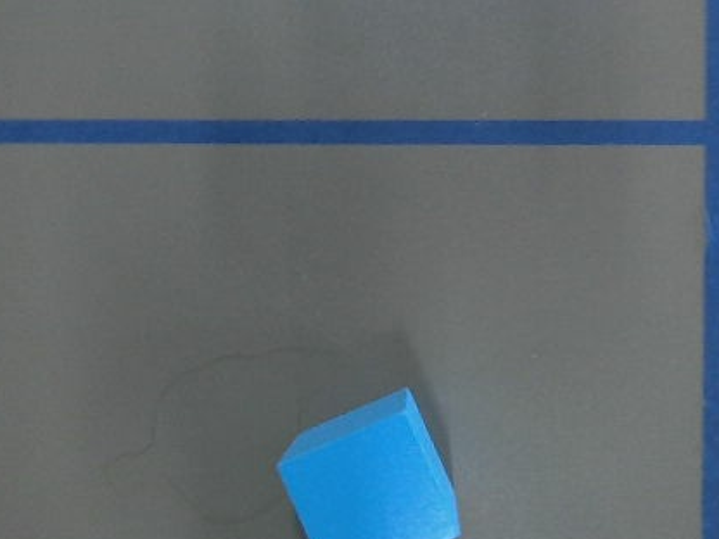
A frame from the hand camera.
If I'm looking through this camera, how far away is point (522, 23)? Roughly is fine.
About 28 centimetres.

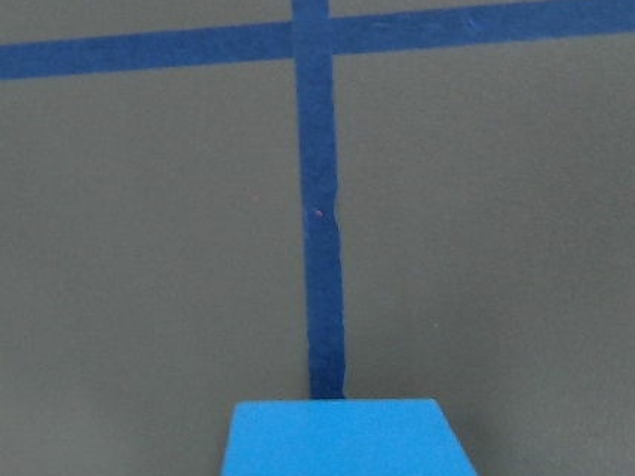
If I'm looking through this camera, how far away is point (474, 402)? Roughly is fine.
About 18 centimetres.

